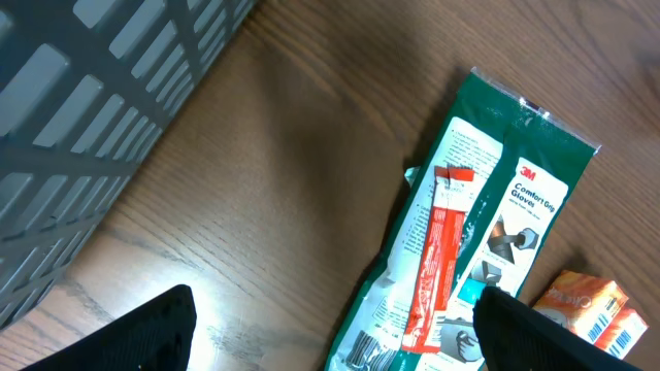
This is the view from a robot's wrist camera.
The package @ [502, 139] sits twenty-four centimetres from the gripper's fingertips.
